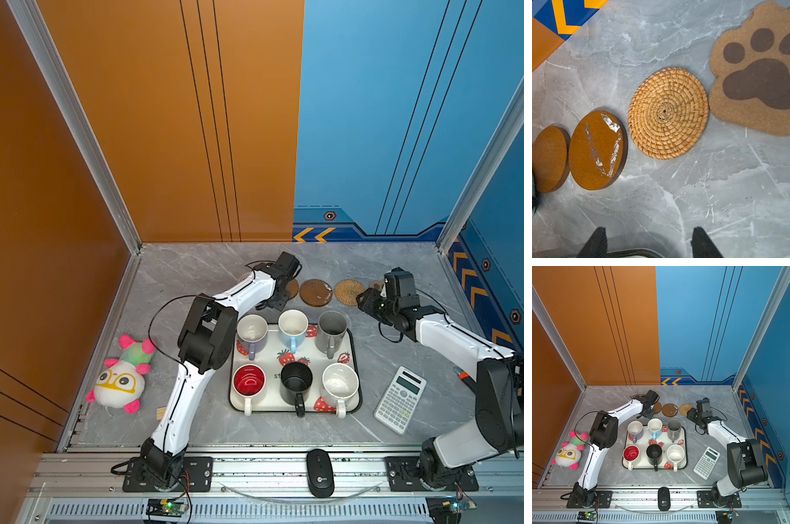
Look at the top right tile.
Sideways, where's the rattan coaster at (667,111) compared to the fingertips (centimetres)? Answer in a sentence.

Compared with the fingertips, the rattan coaster at (667,111) sits off to the side by 2.2 centimetres to the right.

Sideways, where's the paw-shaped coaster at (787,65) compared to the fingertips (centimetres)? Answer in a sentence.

Compared with the fingertips, the paw-shaped coaster at (787,65) sits off to the side by 12.6 centimetres to the right.

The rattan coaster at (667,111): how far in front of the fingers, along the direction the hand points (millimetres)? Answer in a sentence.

For the fingertips to be even with the rattan coaster at (667,111), the arm must advance 143 millimetres.

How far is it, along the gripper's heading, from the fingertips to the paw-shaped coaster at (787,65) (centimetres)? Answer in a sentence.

Depth-wise, along the approach, the paw-shaped coaster at (787,65) lies in front of the fingers by 10.8 centimetres.

